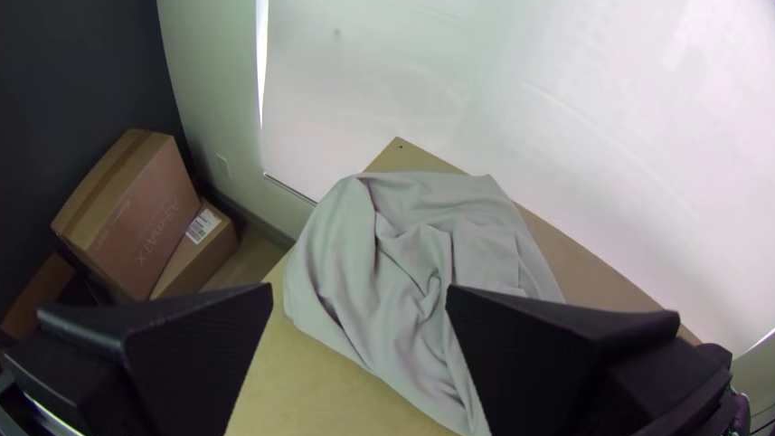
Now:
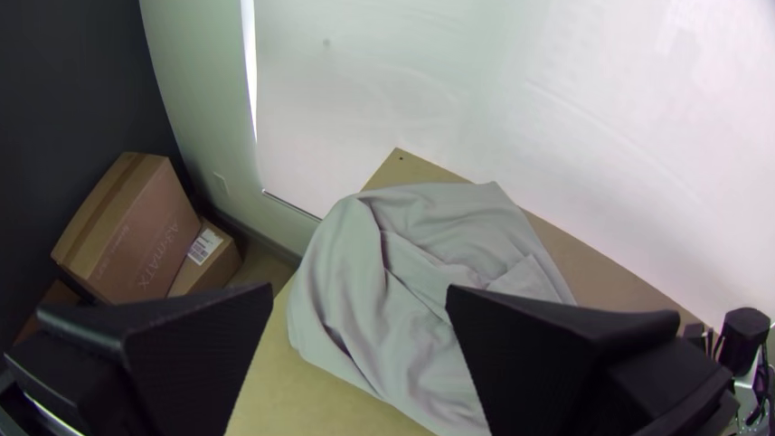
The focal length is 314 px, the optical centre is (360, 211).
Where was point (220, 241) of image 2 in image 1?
[218, 222]
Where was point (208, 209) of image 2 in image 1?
[208, 190]
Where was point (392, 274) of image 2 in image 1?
[383, 252]
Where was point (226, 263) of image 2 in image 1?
[223, 244]
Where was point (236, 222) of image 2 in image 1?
[235, 204]
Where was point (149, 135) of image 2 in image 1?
[155, 113]
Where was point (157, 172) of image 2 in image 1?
[162, 149]
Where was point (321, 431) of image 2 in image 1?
[308, 398]
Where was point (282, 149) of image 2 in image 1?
[286, 133]
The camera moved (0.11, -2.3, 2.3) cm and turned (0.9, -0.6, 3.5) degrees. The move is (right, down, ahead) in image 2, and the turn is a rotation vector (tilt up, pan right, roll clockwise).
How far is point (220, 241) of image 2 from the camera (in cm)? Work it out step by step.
In image 1: (218, 222)
Lens distortion: too large to triangulate
Estimated depth ≈ 119.9 cm
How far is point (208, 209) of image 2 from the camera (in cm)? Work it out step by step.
In image 1: (208, 190)
Lens distortion: too large to triangulate
Estimated depth ≈ 148.2 cm
